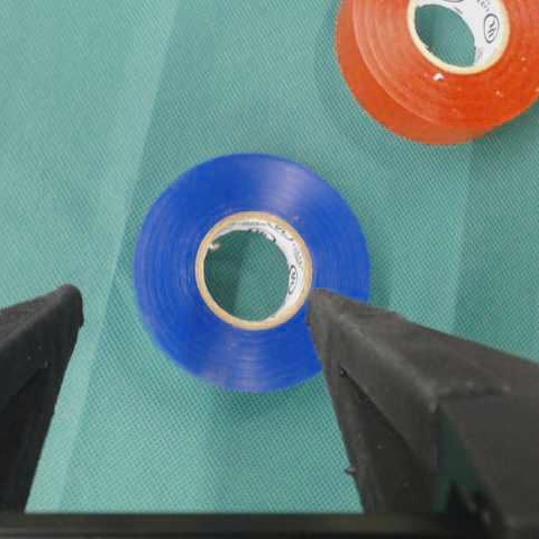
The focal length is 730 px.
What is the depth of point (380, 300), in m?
0.250
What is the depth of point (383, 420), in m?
0.125
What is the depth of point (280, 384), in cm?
22.4
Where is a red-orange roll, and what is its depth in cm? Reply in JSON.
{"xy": [435, 101], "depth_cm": 24.2}
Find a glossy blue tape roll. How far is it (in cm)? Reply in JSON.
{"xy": [267, 195], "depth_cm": 23.0}
